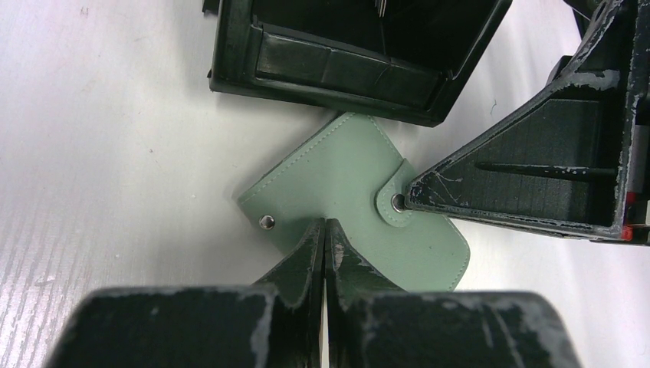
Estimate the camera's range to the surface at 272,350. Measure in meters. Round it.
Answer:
0.03
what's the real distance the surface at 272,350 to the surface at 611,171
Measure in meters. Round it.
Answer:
0.14
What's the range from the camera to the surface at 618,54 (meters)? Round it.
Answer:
0.13
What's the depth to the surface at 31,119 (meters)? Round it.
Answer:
0.12
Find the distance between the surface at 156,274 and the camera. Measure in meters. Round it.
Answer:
0.13
